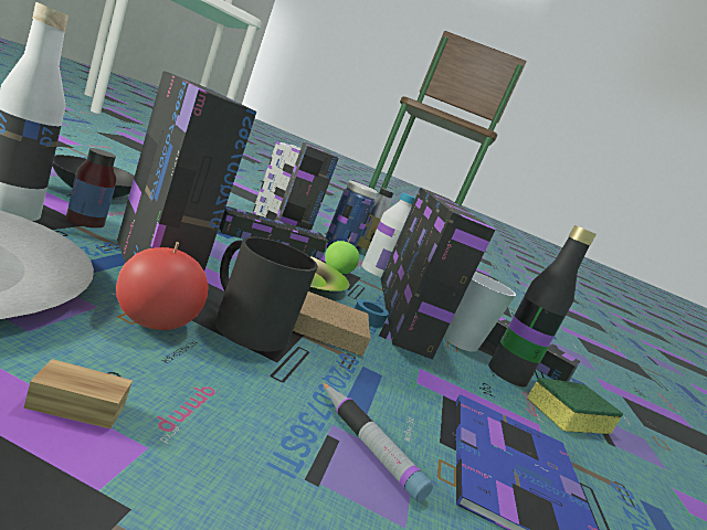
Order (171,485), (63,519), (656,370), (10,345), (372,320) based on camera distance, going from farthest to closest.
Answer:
(656,370) → (372,320) → (10,345) → (171,485) → (63,519)

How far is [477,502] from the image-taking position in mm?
366

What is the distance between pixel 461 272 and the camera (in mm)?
598

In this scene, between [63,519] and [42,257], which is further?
[42,257]

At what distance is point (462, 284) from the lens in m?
0.60

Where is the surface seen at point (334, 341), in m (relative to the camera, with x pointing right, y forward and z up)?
(-0.022, 0.549, -0.089)

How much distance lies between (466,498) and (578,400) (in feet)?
1.00

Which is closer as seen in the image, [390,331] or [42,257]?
[42,257]

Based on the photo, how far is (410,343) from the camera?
0.62 m

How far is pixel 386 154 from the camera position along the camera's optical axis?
2.06 metres

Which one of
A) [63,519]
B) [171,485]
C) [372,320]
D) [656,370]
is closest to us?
[63,519]

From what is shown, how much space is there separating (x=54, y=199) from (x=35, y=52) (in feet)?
0.70

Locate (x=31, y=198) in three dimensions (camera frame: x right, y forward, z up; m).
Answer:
(-0.367, 0.539, 0.076)

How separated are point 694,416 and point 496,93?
1800mm

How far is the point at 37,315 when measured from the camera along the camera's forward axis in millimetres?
388

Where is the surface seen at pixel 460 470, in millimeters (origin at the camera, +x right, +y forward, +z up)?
(90, 399, -174)

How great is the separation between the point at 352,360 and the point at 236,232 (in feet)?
1.21

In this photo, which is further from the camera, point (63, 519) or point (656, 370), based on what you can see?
point (656, 370)

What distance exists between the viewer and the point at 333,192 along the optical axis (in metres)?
1.85

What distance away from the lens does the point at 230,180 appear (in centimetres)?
47.5

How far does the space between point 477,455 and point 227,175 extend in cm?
35.8

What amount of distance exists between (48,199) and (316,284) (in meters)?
0.38

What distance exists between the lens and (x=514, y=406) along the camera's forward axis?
58.8 centimetres
